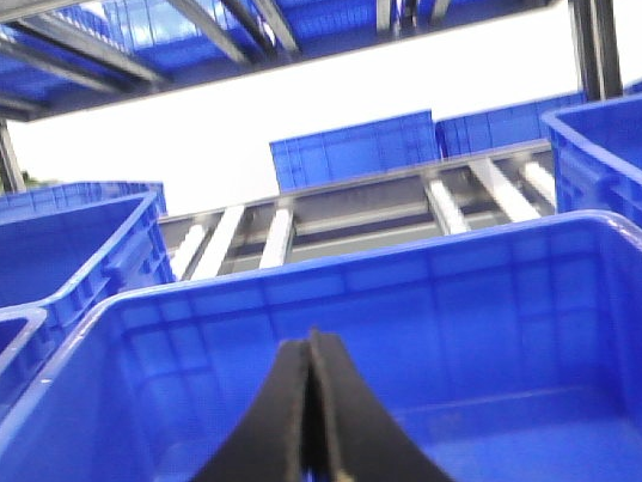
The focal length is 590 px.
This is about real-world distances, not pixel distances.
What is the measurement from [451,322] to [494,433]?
3.76 inches

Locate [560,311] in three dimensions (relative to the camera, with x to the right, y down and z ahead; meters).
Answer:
(0.196, 0.058, 0.497)

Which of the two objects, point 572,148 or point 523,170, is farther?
point 523,170

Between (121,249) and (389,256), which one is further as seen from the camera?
(121,249)

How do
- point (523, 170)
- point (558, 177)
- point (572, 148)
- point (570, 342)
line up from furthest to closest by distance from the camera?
1. point (523, 170)
2. point (558, 177)
3. point (572, 148)
4. point (570, 342)

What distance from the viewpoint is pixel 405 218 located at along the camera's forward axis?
3.803 feet

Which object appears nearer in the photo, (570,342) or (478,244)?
(478,244)

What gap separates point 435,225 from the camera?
113.3 cm

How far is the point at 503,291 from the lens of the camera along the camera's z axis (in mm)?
491

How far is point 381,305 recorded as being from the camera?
1.636 feet

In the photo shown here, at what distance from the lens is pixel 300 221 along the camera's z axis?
1191mm

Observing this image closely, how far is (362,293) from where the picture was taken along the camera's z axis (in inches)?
19.46

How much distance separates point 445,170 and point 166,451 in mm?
792

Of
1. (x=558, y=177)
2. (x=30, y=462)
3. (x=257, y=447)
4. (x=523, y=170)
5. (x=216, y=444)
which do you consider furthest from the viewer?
(x=523, y=170)

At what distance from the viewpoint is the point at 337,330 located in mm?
509

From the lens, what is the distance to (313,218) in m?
1.188

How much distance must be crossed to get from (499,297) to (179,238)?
81.1 centimetres

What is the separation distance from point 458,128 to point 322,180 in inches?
21.95

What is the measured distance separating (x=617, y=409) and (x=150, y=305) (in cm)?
39.4

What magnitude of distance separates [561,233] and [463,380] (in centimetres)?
15.3

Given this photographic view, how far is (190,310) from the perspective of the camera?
19.94 inches

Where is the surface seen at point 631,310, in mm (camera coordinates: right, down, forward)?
(223, 49, 437)

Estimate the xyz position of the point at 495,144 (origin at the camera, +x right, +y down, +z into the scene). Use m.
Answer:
(0.543, -0.302, 1.853)
